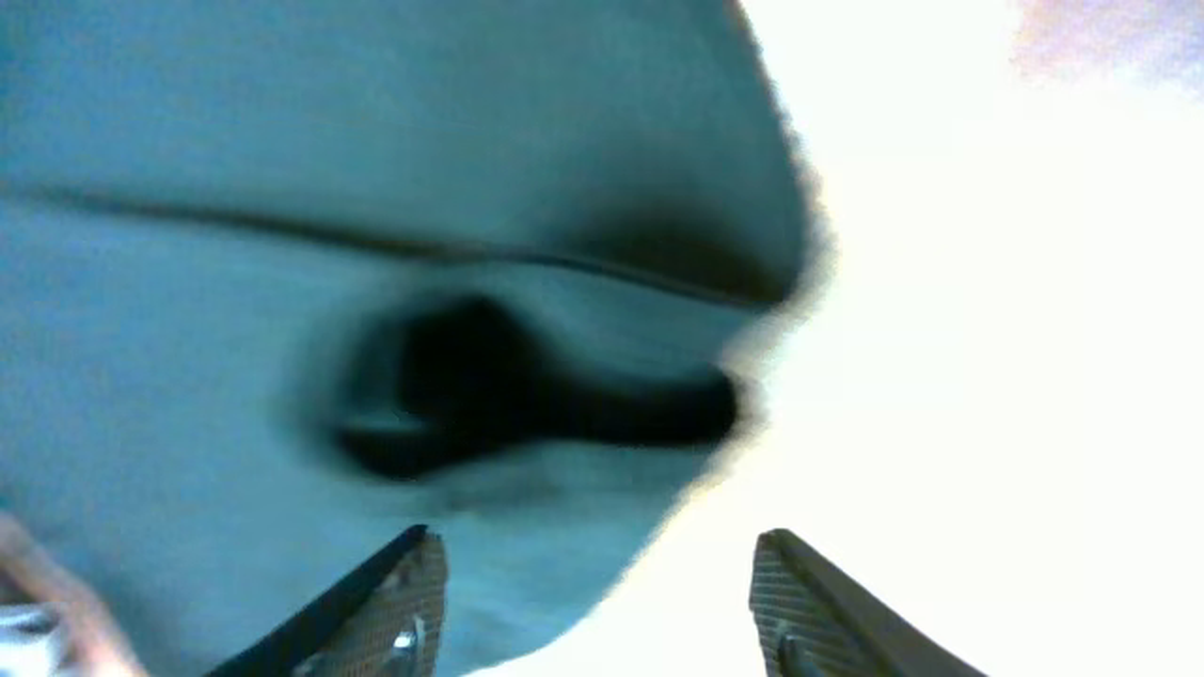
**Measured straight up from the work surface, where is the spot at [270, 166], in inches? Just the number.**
0.0

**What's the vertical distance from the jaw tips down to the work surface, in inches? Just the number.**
2.7

